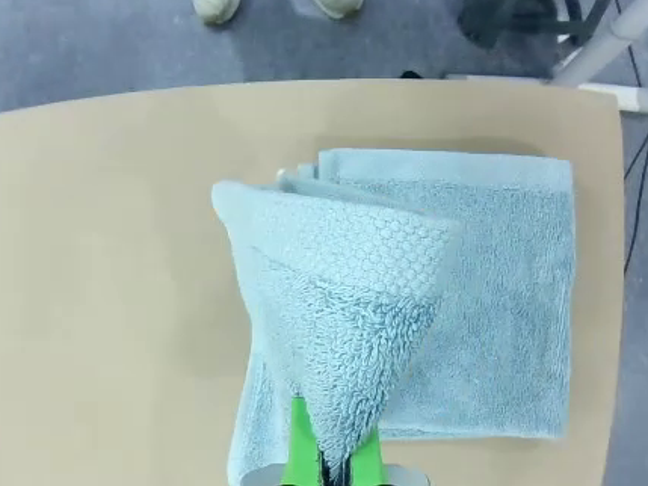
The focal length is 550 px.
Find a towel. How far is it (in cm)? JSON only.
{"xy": [404, 276], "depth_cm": 12.5}
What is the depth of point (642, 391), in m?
1.19
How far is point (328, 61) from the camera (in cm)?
120.6
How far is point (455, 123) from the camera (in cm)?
34.3
